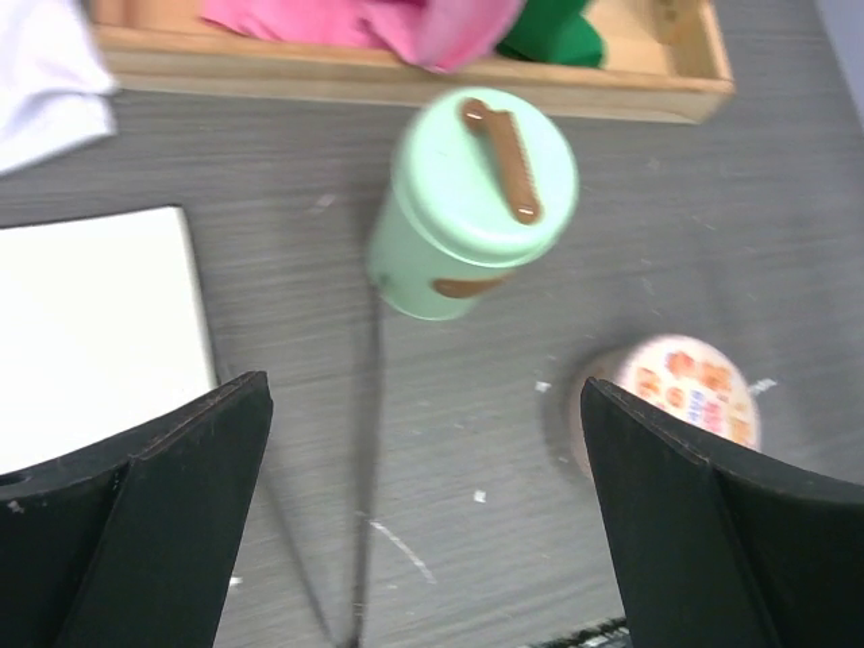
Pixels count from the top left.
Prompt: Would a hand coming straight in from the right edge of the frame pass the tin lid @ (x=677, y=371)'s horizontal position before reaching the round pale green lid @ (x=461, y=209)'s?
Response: Yes

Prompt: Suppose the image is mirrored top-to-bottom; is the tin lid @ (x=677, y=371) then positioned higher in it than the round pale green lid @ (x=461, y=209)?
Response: Yes

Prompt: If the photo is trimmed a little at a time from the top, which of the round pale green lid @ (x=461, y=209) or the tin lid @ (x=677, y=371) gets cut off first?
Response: The round pale green lid

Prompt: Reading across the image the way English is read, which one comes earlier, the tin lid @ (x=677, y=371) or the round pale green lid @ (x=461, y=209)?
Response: The round pale green lid

